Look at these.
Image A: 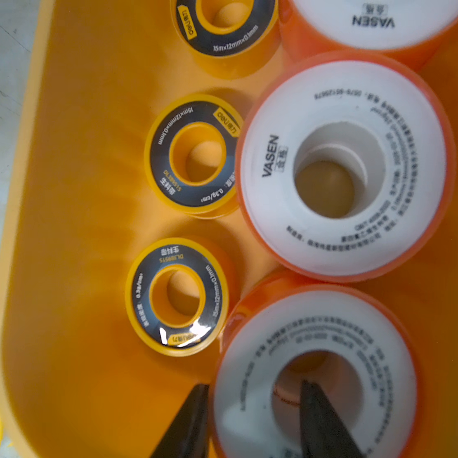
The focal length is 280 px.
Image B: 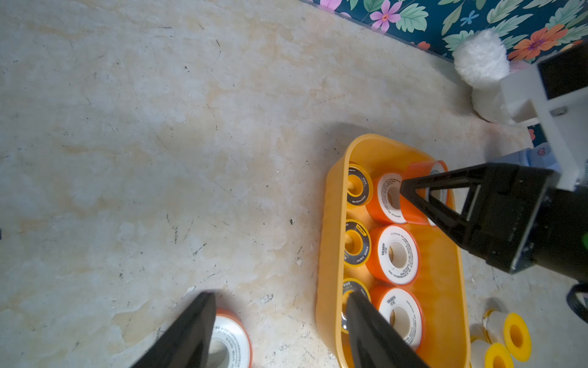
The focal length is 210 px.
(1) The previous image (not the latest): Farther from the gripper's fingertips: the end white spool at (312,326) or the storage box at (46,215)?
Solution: the storage box
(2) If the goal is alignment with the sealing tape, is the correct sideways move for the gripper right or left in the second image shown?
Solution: right
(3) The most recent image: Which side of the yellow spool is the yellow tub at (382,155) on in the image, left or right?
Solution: left
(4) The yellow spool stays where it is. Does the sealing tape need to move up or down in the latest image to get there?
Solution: down
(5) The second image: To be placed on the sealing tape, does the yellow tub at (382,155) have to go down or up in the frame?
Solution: down
